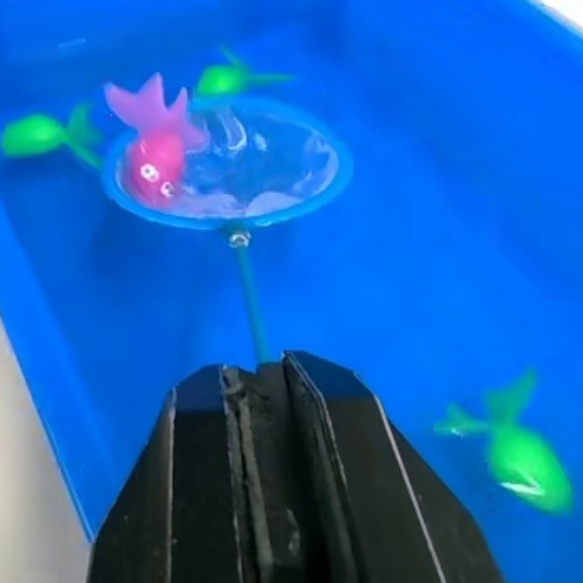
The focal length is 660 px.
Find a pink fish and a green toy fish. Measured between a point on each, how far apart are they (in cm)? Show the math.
Pink fish: at (170, 136), depth ≈ 22.3 cm
Green toy fish: at (39, 134), depth ≈ 25.3 cm
Difference across the image ≈ 5.3 cm
Depth difference = 25.3 - 22.3 = 3.0 cm
Distance = √(difference across the image² + depth difference²) = √(5.3² + 3.0²) = 6.1 cm
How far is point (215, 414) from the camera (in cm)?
7.4
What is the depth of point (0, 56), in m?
0.25
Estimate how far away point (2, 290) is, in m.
0.15
